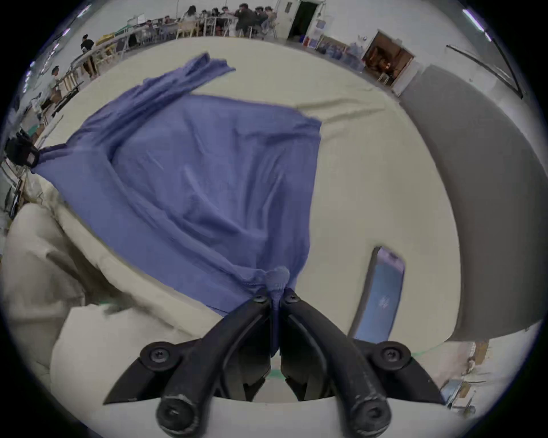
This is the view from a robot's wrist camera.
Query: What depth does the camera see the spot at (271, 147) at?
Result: The spot at (271, 147) has a depth from the camera of 0.213 meters.
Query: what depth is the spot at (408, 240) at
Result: Relative to the camera, the spot at (408, 240) sits at a depth of 0.213 meters.
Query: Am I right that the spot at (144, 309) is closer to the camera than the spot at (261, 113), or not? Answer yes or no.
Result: Yes.
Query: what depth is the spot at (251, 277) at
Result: The camera depth at the spot at (251, 277) is 0.140 meters.
